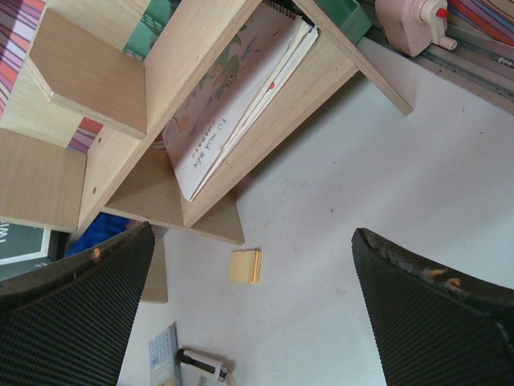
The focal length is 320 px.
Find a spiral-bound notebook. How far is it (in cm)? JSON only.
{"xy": [270, 46], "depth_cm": 38.6}
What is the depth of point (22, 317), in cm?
6.7
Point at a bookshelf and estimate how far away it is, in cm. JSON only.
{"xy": [99, 185], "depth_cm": 40.3}
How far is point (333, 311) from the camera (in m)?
0.392
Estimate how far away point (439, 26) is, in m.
0.375
